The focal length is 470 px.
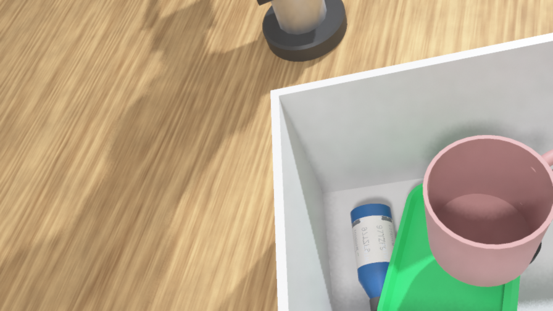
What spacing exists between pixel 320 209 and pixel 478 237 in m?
0.20

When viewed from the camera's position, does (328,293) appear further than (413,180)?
No

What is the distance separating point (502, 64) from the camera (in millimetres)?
407

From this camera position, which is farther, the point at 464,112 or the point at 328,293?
the point at 328,293

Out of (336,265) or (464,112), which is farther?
(336,265)

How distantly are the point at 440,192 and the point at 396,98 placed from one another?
98 mm

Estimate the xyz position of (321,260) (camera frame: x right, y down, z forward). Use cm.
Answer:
(4.9, 11.5, 51.2)

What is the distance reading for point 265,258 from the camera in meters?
0.59

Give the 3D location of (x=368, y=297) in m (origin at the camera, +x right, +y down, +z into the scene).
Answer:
(0.105, 0.162, 0.535)

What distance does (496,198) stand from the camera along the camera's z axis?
429 millimetres

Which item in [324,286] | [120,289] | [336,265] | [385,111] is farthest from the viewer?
[120,289]

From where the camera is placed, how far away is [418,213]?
53.0 centimetres

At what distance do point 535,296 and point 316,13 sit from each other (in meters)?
0.47

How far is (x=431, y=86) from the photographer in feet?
1.41

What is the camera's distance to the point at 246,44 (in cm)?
79.3

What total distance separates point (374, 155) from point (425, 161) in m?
0.07

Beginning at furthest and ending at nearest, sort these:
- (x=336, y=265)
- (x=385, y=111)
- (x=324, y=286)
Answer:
1. (x=336, y=265)
2. (x=324, y=286)
3. (x=385, y=111)

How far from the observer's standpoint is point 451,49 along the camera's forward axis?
0.67 meters

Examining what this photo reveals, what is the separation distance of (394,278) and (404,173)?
0.14 metres

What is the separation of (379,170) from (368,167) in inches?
0.70

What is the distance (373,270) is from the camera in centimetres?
50.1

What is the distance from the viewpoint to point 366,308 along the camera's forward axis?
1.736 ft

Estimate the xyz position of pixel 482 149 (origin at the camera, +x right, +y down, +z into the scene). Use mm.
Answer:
(160, -5, 364)
